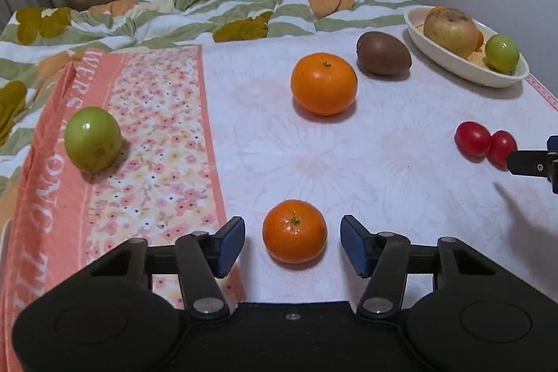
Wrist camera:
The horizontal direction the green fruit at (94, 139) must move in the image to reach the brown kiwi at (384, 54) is right.
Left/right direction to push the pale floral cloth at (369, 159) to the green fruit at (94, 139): left.
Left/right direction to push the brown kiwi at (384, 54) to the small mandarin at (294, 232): left.
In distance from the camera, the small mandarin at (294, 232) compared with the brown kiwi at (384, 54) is closer.
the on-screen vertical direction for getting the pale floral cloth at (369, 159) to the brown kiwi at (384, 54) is up
